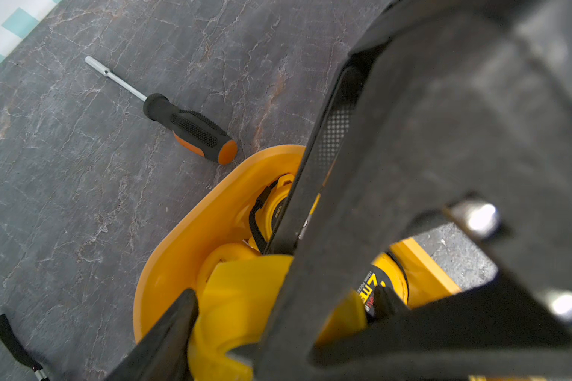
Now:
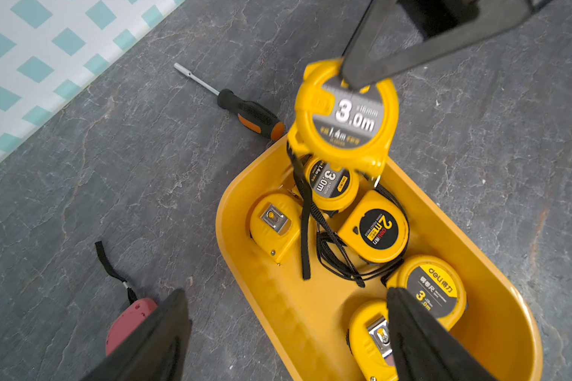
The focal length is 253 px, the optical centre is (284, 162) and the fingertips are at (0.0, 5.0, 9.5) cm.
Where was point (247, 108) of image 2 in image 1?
[183, 123]
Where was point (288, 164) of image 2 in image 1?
[244, 200]
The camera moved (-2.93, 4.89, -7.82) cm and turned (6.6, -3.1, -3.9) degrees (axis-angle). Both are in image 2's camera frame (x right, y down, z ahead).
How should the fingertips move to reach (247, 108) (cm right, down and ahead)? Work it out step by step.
Match in image 1: (183, 123)
Lens distortion: small
Without the rotation = (183, 123) rotated by (-6.6, 3.1, 3.9) degrees = (201, 147)
Parallax in x = 201 - 247 = -46 px
Pixels from centre = 201 - 284 = -83 px
Depth = (focal length × move right - pixels from centre × move ahead) / parallax = (253 × (-2.93) - (-83) × (-7.82)) / (-46) = (-741.29 - 649.06) / (-46) = -1390.35 / (-46) = 30.2 cm
Right of the camera ≈ -4.4 cm
Down from the camera ≈ -6.1 cm
Offset = (right, down, depth) - fingertips = (-4.4, -6.1, 30.2) - (0.0, 5.0, 9.5) = (-4.4, -11.1, 20.7) cm
Would the fingertips close on that exact spot? no
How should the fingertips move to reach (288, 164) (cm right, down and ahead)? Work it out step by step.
Match in image 1: (244, 200)
Lens distortion: small
Without the rotation = (244, 200) rotated by (-6.6, 3.1, 3.9) degrees = (254, 228)
Parallax in y = 228 - 164 = 64 px
Pixels from centre = 228 - 162 = 66 px
Depth = (focal length × move down - pixels from centre × move ahead) / parallax = (253 × 4.89 - 66 × (-7.82)) / 64 = (1237.17 - (-516.12)) / 64 = 1753.29 / 64 = 27.4 cm
Right of the camera = (x - centre x) × depth / focal length = (288 - 284) × 27.4 / 253 = 0.4 cm
Down from the camera = (y - centre y) × depth / focal length = (164 - 162) × 27.4 / 253 = 0.2 cm
Offset = (right, down, depth) - fingertips = (0.4, 0.2, 27.4) - (0.0, 5.0, 9.5) = (0.4, -4.8, 17.9) cm
Would the fingertips close on that exact spot? no
